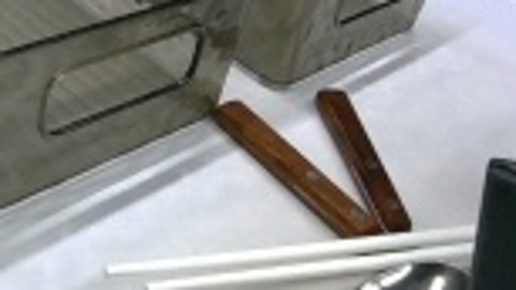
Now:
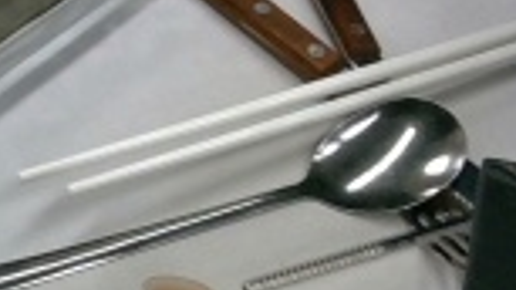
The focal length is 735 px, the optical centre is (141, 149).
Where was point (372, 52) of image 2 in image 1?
[404, 224]
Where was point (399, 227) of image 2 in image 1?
out of view
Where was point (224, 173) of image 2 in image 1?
out of view
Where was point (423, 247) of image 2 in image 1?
out of view
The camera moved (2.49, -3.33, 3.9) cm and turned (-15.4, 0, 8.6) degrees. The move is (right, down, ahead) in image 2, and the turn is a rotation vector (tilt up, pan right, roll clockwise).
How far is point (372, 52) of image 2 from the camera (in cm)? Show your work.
Same point in image 1: (404, 224)
Lens distortion: small
With the camera's turn undone = (404, 224) rotated by (15.4, 0, -8.6) degrees = (402, -15)
Disparity in y = -15 - 52 = -67 px
Pixels from centre = -15 - 149 = -164 px
Depth = (focal length * move down - pixels from centre * move ahead) / disparity = (735 * (-3.33) - (-164) * 3.9) / (-67) = (-2447.55 - (-639.6)) / (-67) = -1807.95 / (-67) = 27.0 cm
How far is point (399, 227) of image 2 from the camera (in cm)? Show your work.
Same point in image 1: out of view, so can't triangulate
Depth ~ 23.4 cm
